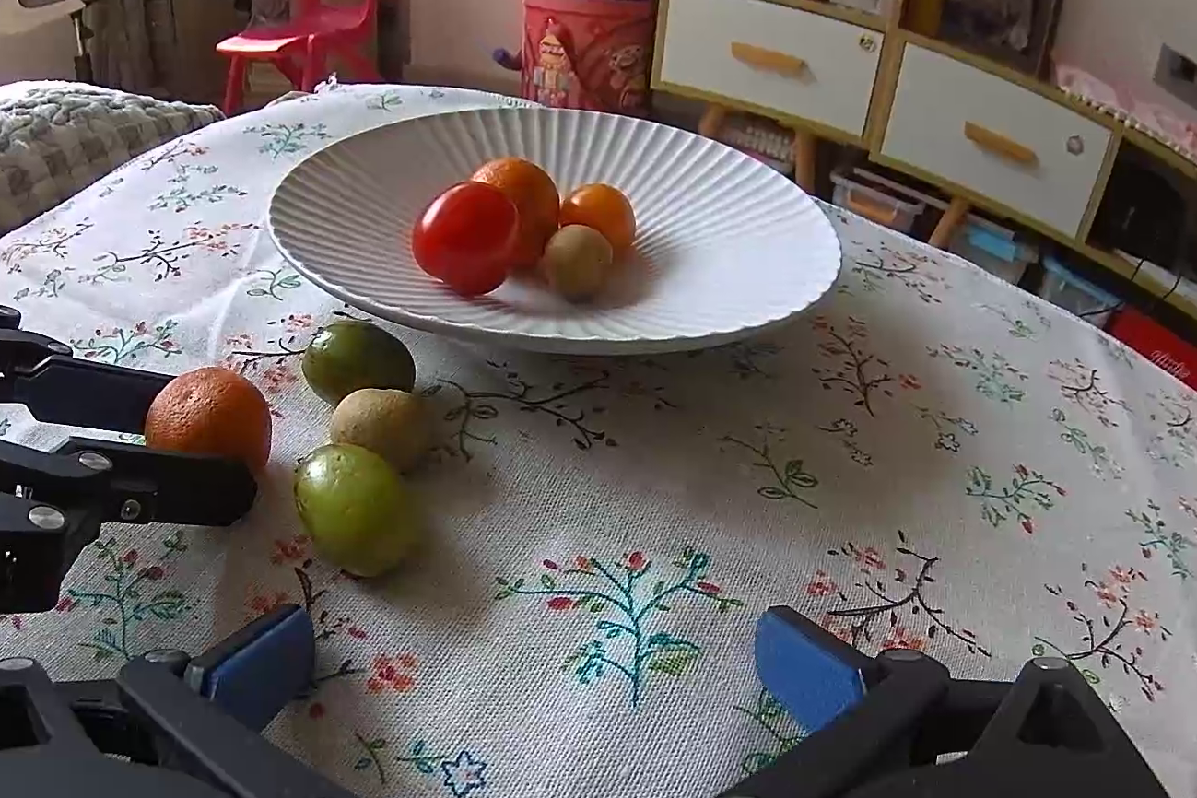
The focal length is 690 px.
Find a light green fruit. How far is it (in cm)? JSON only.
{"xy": [358, 510], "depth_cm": 14.9}
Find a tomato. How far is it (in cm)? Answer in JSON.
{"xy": [466, 236], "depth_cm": 20.7}
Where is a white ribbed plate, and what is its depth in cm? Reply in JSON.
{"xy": [733, 252], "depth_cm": 24.4}
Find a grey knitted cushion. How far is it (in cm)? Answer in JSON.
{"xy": [21, 135], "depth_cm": 31.5}
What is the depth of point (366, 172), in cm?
26.3
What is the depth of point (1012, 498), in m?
0.193
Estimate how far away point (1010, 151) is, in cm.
77.0
